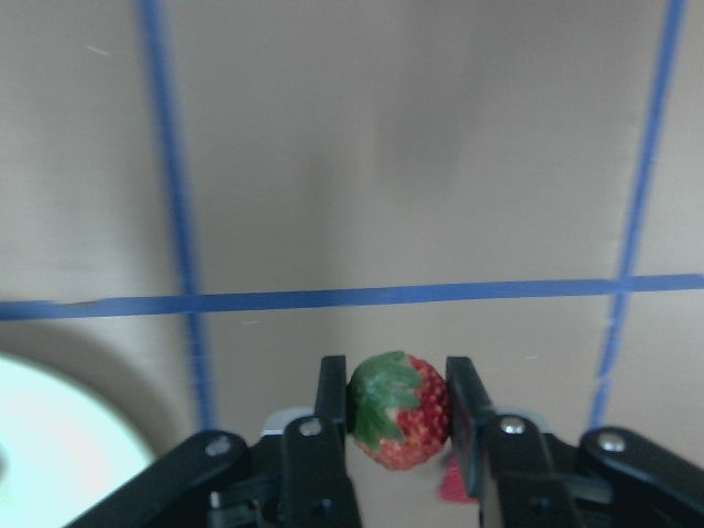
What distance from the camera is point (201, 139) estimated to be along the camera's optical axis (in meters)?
0.228

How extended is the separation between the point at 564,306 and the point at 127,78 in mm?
248

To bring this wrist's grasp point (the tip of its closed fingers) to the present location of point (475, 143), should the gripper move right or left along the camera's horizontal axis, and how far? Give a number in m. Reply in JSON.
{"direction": "right", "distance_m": 0.044}

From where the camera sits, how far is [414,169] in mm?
248

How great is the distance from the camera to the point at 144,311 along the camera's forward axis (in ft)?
0.827

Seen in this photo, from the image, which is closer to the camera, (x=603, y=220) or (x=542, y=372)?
(x=603, y=220)

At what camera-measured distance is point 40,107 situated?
21.3 cm

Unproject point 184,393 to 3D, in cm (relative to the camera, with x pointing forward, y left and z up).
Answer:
(27.1, 9.3, -6.9)

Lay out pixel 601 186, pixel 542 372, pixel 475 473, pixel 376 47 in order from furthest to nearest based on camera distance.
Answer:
pixel 542 372, pixel 601 186, pixel 376 47, pixel 475 473

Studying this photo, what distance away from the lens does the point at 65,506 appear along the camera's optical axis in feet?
0.907

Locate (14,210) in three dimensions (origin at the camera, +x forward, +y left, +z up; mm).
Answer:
(226, 153, 23)

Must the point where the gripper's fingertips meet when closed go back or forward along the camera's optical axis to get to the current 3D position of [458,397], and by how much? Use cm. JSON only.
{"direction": "back", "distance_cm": 2.4}

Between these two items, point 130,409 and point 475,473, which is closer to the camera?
point 475,473

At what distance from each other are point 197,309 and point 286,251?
2.11 inches

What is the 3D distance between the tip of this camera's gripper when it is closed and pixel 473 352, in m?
0.143

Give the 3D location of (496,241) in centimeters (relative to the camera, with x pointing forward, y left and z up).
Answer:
(26.9, -7.1, 1.1)

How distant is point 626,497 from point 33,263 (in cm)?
24.8

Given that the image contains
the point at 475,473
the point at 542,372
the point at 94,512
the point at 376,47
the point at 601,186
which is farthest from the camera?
the point at 542,372

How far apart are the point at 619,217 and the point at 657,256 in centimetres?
3.7

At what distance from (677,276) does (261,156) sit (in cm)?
24.3

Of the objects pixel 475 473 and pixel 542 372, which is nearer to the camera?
pixel 475 473

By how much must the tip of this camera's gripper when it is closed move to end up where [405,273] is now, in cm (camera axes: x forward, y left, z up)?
(10.8, -1.2, 3.3)

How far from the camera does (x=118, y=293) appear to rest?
24.6 cm

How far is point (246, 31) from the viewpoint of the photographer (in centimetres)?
21.5

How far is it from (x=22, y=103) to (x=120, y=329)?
109mm

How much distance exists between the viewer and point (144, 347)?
0.258 meters

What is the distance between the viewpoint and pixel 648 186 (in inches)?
10.73
